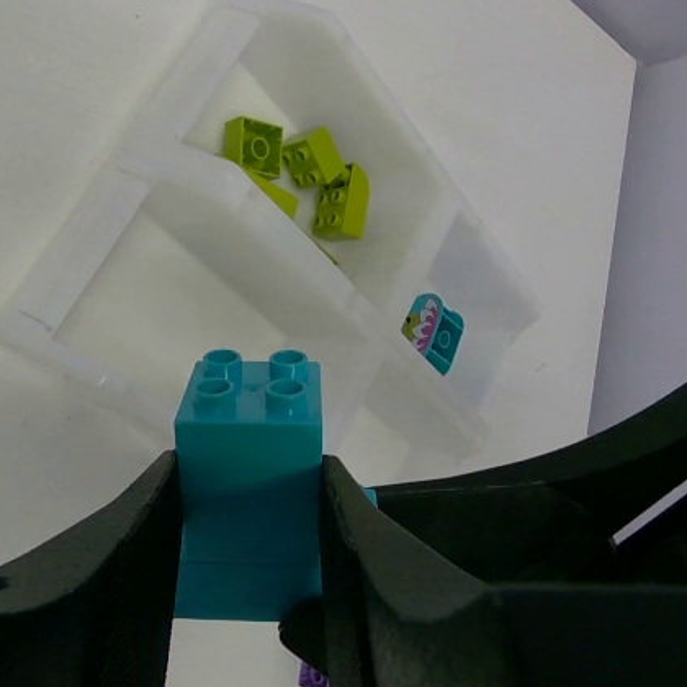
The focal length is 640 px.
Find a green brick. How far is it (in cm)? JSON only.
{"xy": [314, 162], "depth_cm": 41.0}
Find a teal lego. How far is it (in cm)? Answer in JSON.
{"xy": [249, 424], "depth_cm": 13.4}
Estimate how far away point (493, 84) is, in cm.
56.2
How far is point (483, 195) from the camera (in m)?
0.570
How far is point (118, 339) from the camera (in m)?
0.374
